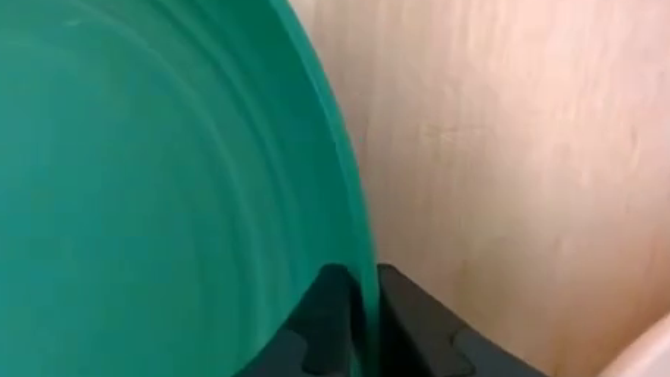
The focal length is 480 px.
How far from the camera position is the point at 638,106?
107mm

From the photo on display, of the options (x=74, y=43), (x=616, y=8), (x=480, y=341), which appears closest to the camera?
(x=480, y=341)

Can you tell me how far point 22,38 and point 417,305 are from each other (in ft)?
0.43

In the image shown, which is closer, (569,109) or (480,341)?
(480,341)

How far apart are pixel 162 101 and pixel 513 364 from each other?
0.349 feet

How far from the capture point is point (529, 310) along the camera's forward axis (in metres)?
0.11

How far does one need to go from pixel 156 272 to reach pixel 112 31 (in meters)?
0.07

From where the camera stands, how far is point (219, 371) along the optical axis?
127 mm

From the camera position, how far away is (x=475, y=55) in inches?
4.48

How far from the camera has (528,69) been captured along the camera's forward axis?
112 millimetres

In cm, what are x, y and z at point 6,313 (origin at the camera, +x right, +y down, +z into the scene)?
(-10.1, 3.8, 13.8)

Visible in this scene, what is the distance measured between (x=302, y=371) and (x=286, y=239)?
0.203 ft

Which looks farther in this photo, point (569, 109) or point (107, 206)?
point (107, 206)

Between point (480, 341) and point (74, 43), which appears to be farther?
point (74, 43)

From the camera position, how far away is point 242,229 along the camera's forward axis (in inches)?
4.91

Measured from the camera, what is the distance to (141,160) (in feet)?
0.42

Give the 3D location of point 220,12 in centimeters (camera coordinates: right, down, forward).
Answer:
(-2.8, -4.3, 11.8)

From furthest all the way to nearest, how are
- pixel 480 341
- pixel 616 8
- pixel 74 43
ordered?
pixel 74 43
pixel 616 8
pixel 480 341

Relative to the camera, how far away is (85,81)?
0.13 m

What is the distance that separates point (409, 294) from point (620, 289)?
0.06 meters

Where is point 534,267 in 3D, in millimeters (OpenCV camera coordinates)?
(47, 19, 113)

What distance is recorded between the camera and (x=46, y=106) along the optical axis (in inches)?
5.24
